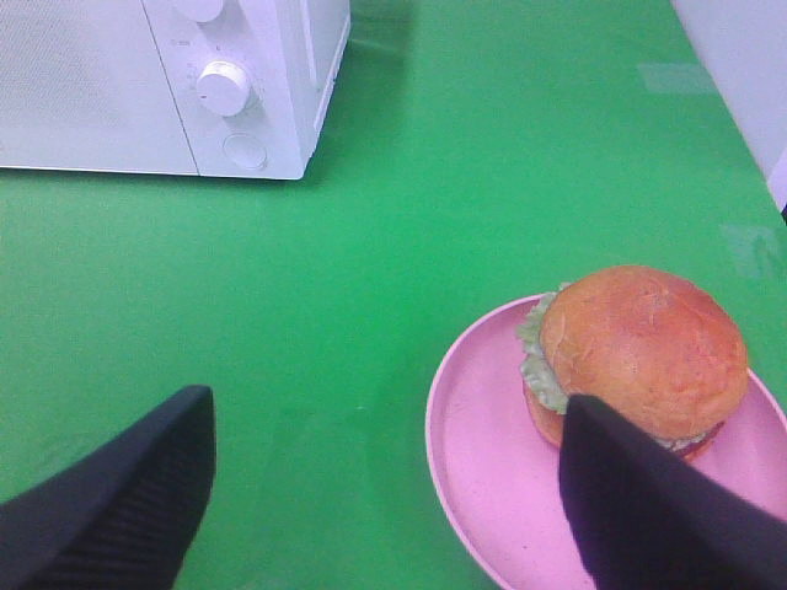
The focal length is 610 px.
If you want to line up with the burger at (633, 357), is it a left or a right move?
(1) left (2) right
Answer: 2
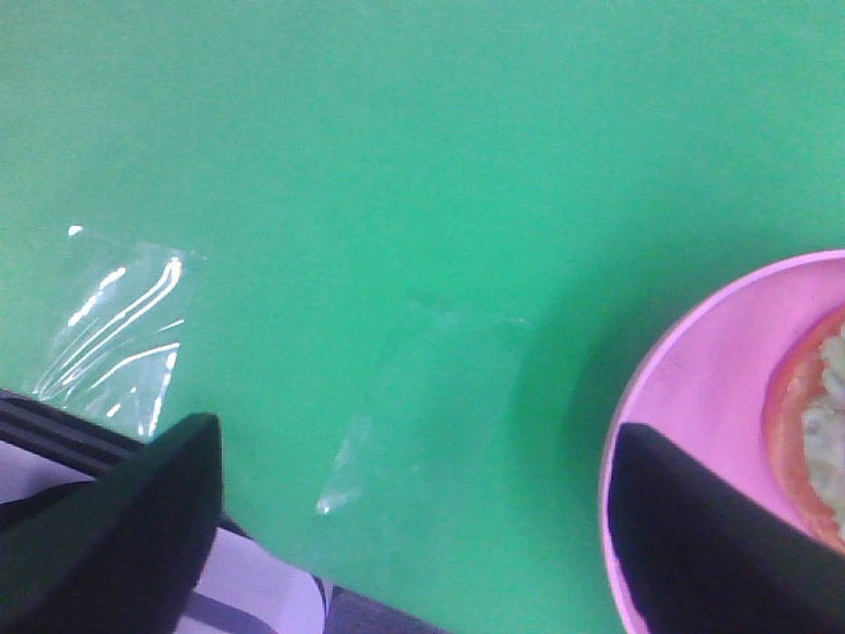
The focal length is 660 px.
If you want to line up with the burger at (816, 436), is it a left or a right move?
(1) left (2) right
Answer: 2
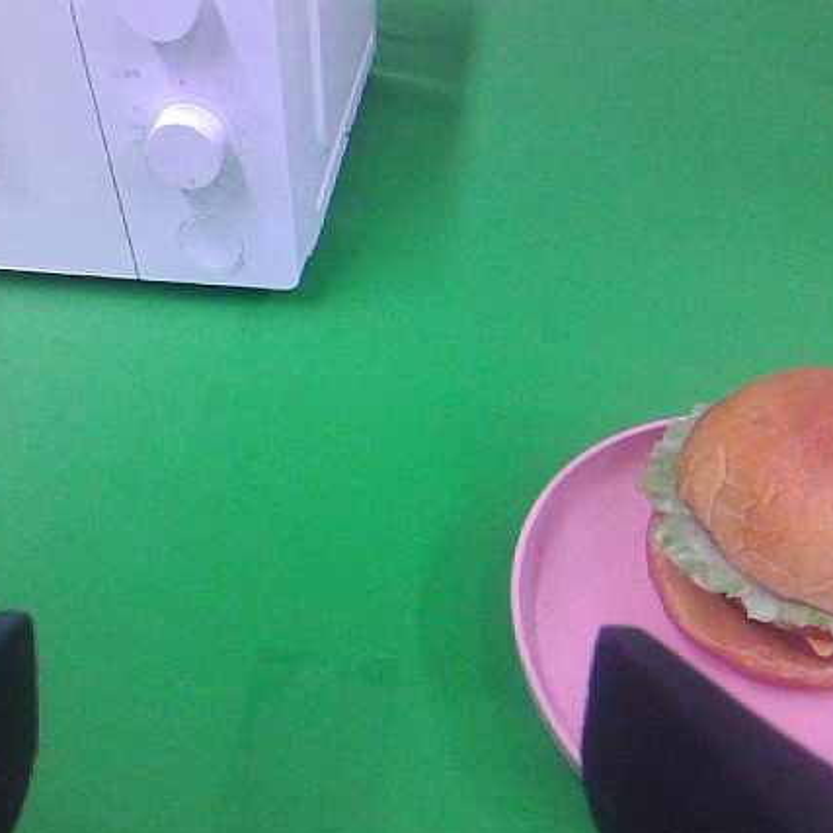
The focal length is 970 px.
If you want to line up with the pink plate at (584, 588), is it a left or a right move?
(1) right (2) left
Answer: 1
